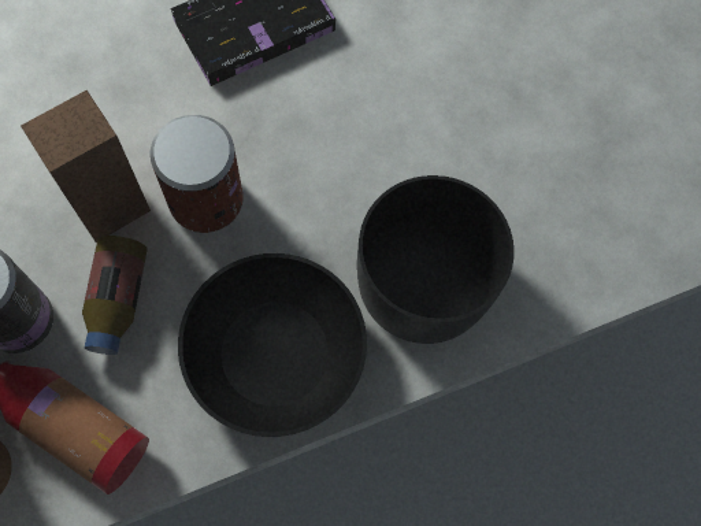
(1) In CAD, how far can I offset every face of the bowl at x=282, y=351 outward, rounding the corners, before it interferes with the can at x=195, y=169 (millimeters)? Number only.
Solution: 51
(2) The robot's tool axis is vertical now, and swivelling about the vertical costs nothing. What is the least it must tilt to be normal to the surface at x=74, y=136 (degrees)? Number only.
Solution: 0
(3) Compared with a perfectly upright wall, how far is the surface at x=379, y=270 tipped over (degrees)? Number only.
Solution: 90
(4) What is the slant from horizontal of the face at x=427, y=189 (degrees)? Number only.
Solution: 89
